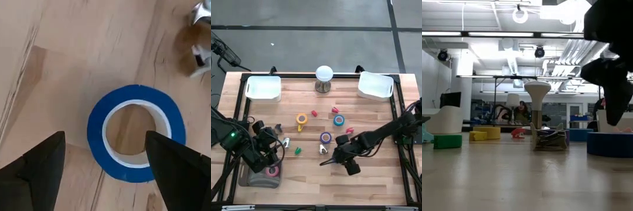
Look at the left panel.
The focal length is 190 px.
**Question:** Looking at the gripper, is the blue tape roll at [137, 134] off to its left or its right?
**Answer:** right

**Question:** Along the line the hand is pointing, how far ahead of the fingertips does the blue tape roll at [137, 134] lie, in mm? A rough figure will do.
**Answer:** roughly 24 mm

